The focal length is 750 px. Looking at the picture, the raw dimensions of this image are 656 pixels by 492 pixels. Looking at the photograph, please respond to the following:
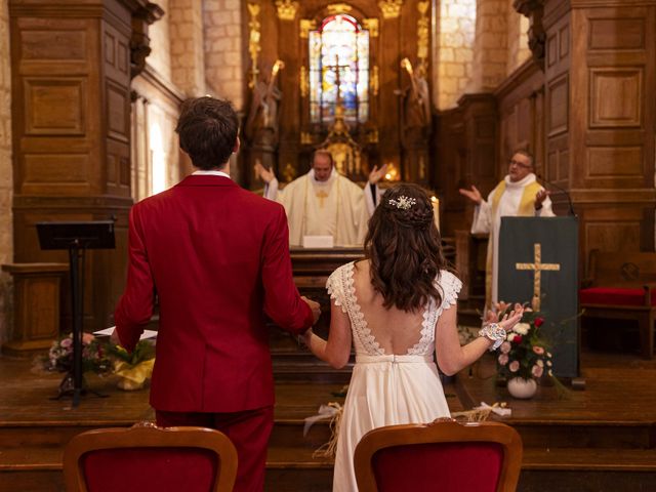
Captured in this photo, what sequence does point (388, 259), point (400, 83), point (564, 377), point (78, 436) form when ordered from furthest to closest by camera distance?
point (400, 83) > point (564, 377) > point (388, 259) > point (78, 436)

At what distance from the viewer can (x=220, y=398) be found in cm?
229

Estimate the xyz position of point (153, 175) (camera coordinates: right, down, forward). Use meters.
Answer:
(-2.73, -1.10, 11.72)

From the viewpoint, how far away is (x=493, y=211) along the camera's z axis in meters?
6.90

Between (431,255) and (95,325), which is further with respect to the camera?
(95,325)

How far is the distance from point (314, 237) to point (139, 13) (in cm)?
446

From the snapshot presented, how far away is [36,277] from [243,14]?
37.1 feet

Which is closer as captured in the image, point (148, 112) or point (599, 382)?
point (599, 382)

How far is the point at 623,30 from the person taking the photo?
23.8 feet

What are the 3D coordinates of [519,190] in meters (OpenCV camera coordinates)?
(1.68, -0.49, 6.61)

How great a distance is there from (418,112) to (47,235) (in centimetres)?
1255

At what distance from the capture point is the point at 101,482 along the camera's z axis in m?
1.75

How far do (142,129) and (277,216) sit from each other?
29.5 feet

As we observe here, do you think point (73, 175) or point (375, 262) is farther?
point (73, 175)

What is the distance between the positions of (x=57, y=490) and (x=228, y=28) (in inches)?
541

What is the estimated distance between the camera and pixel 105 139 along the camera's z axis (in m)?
7.72

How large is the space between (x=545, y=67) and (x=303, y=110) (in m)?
10.4

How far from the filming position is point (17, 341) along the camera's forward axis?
6.76 metres

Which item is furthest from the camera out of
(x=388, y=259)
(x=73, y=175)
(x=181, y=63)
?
(x=181, y=63)

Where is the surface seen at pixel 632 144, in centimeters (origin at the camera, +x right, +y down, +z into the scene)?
(297, -99, 731)

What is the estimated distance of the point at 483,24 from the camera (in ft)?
40.5

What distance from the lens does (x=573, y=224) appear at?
5.18 meters

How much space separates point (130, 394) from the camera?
16.6 ft
